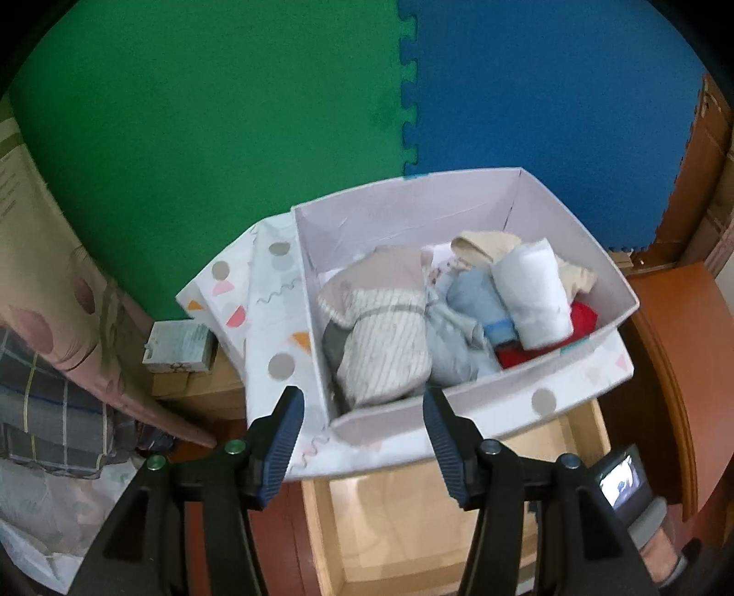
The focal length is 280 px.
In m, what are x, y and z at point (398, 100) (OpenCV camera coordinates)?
(0.056, -0.345, 0.354)

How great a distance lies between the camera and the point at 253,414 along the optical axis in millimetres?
278

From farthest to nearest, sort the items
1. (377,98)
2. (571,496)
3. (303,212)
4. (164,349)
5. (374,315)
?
(164,349) > (377,98) > (303,212) > (374,315) > (571,496)

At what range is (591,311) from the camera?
22.4cm

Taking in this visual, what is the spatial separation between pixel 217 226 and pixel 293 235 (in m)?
0.188

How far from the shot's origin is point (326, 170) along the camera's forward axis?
1.446ft

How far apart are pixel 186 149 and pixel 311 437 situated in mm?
474

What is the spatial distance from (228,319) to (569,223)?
506mm

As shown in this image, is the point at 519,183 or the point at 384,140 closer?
the point at 519,183

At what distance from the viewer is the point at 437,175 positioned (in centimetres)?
29.4

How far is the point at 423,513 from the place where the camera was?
0.318m

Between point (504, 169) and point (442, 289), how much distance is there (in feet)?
0.608

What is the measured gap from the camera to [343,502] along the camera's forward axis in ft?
1.108

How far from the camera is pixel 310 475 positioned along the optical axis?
0.242 metres

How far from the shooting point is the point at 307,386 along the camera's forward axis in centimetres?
29.1

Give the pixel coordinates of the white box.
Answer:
(412,197)

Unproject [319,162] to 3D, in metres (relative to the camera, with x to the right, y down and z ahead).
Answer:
(-0.076, -0.261, 0.426)

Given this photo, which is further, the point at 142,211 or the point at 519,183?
the point at 142,211
